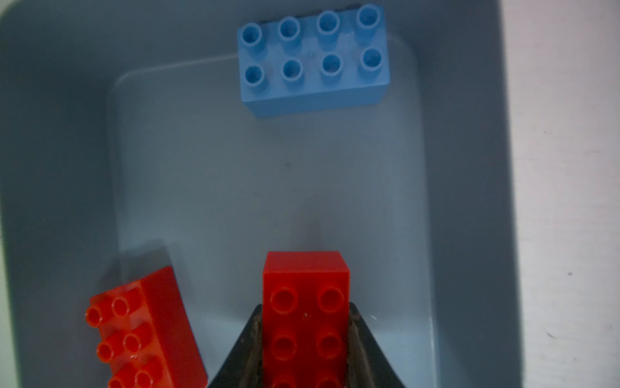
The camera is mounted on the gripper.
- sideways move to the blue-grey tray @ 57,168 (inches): left: 5
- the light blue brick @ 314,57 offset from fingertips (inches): right: 0, up: 4, forward: 2
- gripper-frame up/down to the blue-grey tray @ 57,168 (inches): up: 2
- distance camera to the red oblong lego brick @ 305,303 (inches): 3
